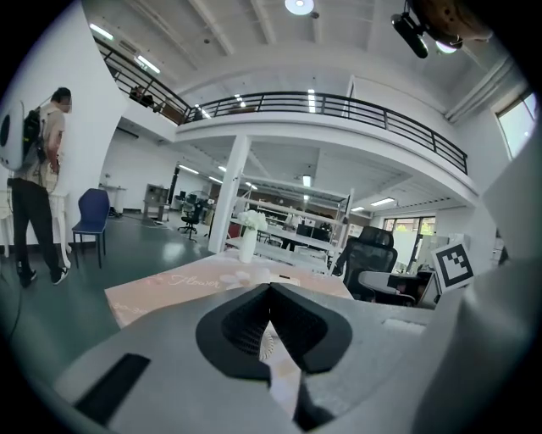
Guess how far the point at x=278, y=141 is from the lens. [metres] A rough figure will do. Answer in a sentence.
The point at x=278, y=141 sits 2.20m from the camera.

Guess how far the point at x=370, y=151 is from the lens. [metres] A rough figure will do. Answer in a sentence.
The point at x=370, y=151 sits 1.53m from the camera.

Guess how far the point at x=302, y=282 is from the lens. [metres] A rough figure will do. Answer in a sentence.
The point at x=302, y=282 sits 0.54m from the camera.

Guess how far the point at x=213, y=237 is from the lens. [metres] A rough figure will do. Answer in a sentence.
The point at x=213, y=237 sits 2.27m from the camera.

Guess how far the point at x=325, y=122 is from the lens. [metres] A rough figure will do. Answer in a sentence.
The point at x=325, y=122 sits 1.67m from the camera.

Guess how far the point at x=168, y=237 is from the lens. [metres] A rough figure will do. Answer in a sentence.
The point at x=168, y=237 sits 2.60m from the camera.

